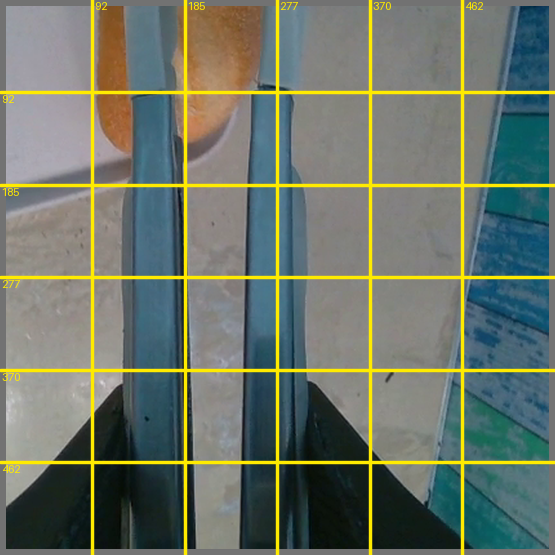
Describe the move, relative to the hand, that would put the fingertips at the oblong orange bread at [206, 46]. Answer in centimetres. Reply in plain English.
0.4 cm to the left, 5.2 cm up and 10.2 cm forward in the gripper frame.

